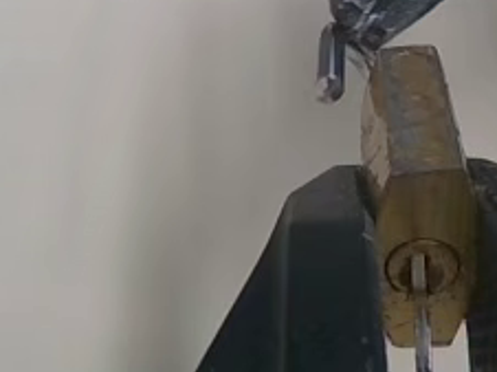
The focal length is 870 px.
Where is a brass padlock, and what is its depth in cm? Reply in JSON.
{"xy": [414, 172], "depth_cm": 8.8}
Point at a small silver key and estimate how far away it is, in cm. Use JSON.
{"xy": [423, 351], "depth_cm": 9.1}
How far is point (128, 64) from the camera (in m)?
0.319
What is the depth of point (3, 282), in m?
0.237
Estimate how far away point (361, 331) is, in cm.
6.8
